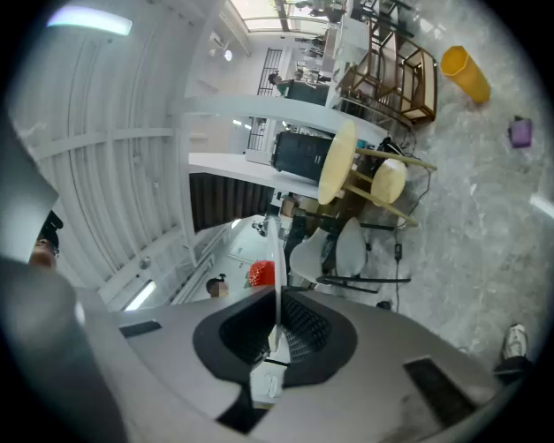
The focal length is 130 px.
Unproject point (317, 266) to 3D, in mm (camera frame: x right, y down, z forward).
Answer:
(291, 321, 913)

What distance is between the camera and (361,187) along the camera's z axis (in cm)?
123.5

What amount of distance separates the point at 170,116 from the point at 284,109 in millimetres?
1573

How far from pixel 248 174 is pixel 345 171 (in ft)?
4.099

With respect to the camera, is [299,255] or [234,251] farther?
[234,251]

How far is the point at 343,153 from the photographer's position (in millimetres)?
582

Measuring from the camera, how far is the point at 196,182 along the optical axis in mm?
2059

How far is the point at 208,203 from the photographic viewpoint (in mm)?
2436

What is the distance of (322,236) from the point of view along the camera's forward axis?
1113 mm

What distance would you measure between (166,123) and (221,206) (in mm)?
1838

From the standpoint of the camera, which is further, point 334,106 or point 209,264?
point 209,264

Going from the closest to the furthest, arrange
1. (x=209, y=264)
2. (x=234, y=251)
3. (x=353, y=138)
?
(x=353, y=138)
(x=209, y=264)
(x=234, y=251)

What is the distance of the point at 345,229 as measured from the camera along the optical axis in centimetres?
96.6

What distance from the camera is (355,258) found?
70.9cm

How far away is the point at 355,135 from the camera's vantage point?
48.3cm

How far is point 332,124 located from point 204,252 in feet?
9.504

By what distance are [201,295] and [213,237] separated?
1229 millimetres

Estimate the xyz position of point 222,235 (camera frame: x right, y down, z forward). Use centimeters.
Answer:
(-126.9, 32.3, 296.3)

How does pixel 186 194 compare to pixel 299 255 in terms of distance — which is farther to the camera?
pixel 186 194

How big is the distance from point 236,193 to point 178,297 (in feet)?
8.238

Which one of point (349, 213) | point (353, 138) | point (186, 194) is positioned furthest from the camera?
point (186, 194)

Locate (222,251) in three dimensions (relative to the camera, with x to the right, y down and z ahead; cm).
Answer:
(-133.5, 72.9, 309.4)

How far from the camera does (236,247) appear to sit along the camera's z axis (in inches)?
128.09
